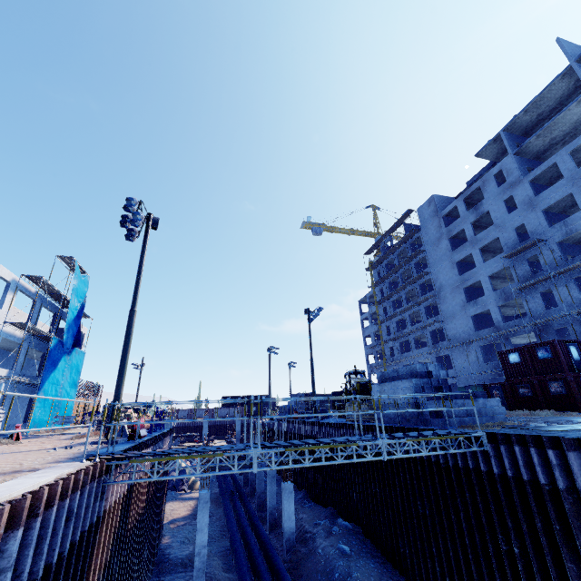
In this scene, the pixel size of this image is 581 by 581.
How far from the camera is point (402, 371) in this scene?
1664cm

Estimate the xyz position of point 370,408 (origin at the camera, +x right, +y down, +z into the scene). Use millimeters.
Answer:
(5337, 7870, 19297)

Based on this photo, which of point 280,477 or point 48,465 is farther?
point 280,477

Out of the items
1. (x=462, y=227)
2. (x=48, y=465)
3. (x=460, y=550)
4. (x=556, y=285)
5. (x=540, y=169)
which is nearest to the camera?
(x=48, y=465)

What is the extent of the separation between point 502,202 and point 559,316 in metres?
15.4

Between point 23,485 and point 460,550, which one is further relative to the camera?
point 460,550

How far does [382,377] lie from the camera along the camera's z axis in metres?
18.5

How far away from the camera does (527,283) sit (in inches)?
1201

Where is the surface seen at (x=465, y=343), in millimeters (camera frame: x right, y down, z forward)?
(23160, 7038, 38500)

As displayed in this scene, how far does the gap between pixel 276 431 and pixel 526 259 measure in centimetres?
3644

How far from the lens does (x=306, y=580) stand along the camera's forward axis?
1473 centimetres

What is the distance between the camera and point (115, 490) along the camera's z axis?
8.38 metres

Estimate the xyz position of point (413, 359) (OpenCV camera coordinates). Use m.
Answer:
(20.68, 11.68, 48.84)

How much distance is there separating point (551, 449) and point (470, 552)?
5391 mm

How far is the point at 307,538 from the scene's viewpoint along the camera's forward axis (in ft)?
58.9

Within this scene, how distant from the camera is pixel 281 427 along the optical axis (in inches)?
1430

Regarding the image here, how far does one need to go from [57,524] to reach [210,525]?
1031 inches

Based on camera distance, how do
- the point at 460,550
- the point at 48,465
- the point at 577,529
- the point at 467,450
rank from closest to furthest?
the point at 48,465
the point at 577,529
the point at 467,450
the point at 460,550

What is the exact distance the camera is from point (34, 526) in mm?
4207

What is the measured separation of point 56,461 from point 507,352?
3102cm

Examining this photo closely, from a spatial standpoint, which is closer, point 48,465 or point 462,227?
point 48,465

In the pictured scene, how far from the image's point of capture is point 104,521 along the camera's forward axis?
738 centimetres

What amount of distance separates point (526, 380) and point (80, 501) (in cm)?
2988
